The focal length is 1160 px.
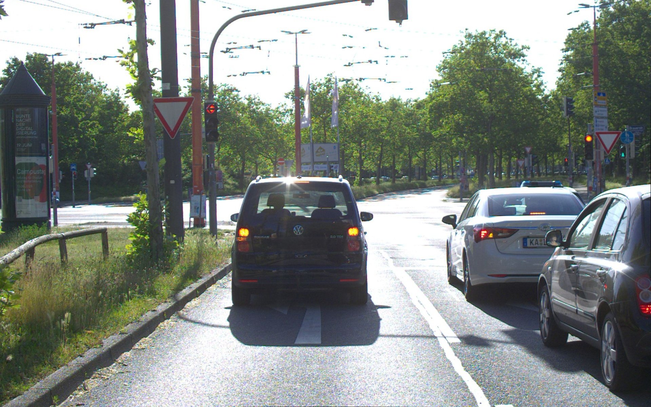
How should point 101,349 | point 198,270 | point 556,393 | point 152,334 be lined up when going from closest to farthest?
point 556,393, point 101,349, point 152,334, point 198,270

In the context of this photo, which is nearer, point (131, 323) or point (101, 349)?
point (101, 349)

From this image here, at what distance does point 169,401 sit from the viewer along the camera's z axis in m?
8.35

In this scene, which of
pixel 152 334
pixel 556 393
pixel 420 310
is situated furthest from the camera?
pixel 420 310

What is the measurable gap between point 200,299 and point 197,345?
3925 millimetres

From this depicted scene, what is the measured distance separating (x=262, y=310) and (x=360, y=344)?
3.26 metres

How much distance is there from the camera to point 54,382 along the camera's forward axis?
8355mm

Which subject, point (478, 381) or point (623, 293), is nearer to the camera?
point (623, 293)

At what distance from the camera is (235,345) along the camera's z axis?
1120cm

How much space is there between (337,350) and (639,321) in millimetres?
3396

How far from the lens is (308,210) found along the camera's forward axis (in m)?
14.2

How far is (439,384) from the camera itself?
29.4ft

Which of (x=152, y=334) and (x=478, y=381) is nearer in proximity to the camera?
(x=478, y=381)

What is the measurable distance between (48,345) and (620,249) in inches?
183

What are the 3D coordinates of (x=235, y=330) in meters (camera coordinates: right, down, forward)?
(-0.93, 1.38, 12.36)

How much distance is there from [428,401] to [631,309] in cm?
157

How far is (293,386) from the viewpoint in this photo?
343 inches

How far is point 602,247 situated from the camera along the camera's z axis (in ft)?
30.6

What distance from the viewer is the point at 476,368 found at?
31.7 ft

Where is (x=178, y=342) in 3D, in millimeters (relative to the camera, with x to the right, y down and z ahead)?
(-1413, 1386, 11364)

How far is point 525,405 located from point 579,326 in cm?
213

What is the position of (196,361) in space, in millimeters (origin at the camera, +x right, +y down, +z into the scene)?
(-1105, 1405, 10132)

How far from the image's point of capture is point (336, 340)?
1144 centimetres
